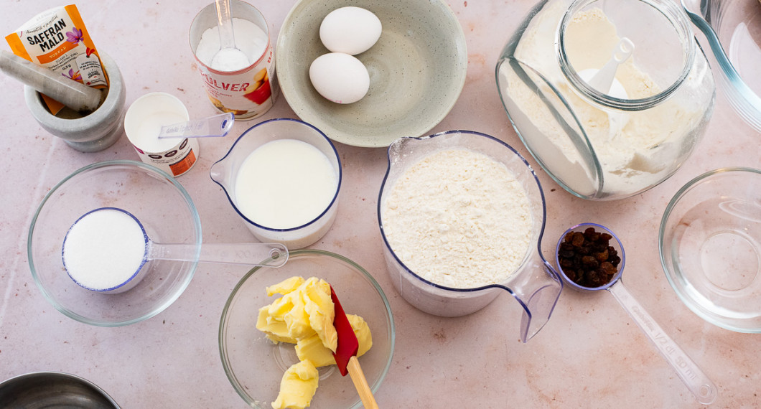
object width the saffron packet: 6.8 cm
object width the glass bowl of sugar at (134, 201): 14.9 cm
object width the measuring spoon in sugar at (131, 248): 5.7 cm
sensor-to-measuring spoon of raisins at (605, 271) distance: 67.0 cm
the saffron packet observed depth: 64.2 cm
